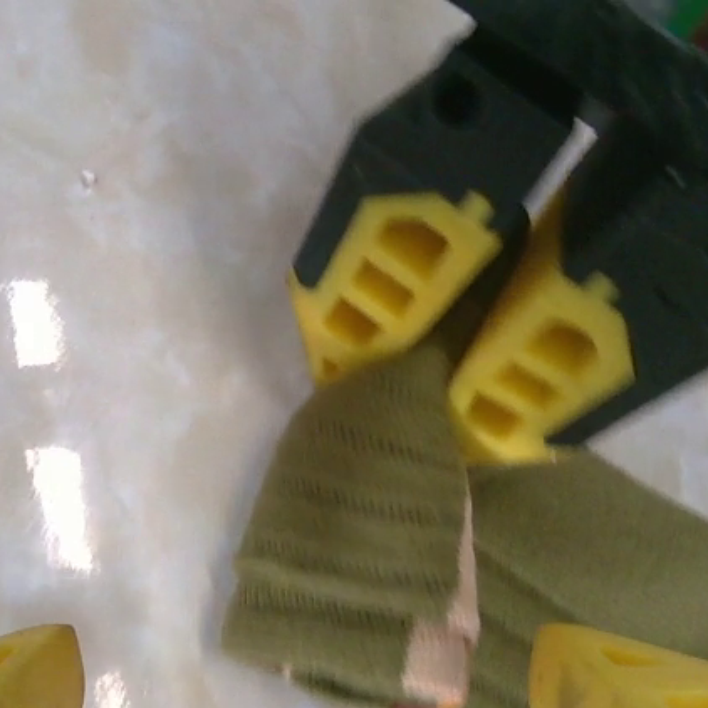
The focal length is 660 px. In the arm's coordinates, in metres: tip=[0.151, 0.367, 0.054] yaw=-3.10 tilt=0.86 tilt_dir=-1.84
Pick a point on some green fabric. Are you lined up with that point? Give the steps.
Green fabric: pixel (354, 539)
Spot straight below the gripper: (262, 658)
Error right in the picture ≈ 0.012 m
Error up in the picture ≈ 0.020 m
Picture right, in the arm's axes = (cos(yaw), sin(yaw)) = (cos(-3.10), sin(-3.10)) = (-0.999, -0.042)
Picture up, in the arm's axes = (-sin(yaw), cos(yaw)) = (0.042, -0.999)
Move = error right · picture right + error up · picture up = 0.012 · (-0.999, -0.042) + 0.020 · (0.042, -0.999) = (-0.011, -0.020) m
New position = tip + move = (0.151, 0.367) + (-0.011, -0.020) = (0.140, 0.347) m
Distance to move = √((-0.011)² + (-0.020)²) = 0.023 m
Lined up (within 0.02 m)? 0.023 ≥ 0.02, so no
